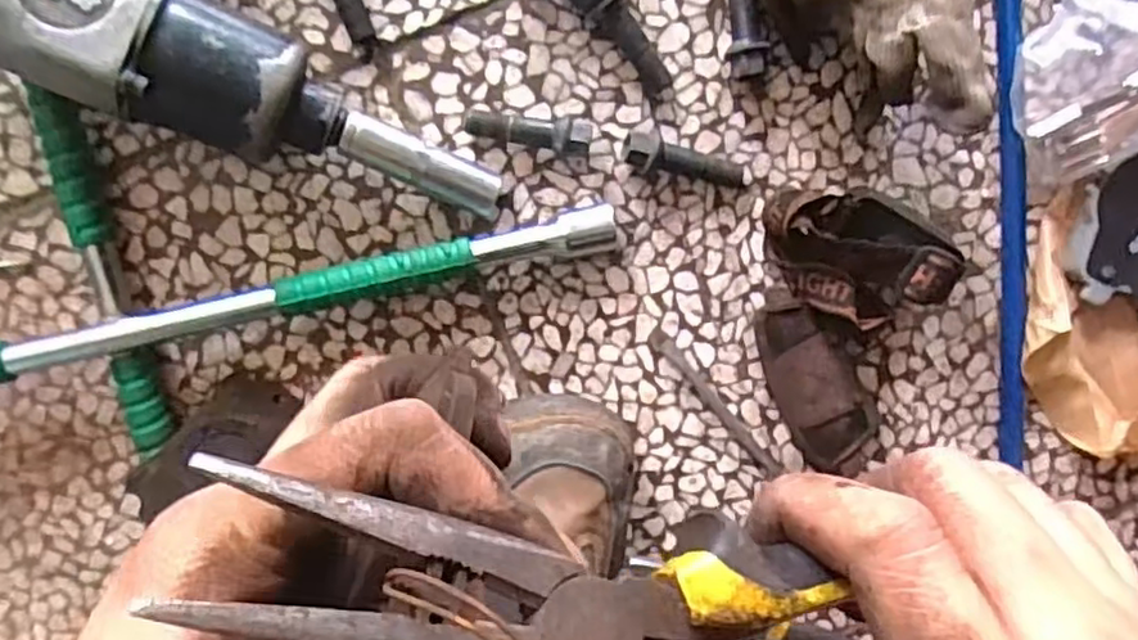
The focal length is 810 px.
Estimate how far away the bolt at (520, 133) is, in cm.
40.8
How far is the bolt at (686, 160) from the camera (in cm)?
41.5
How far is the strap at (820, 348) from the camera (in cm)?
42.3
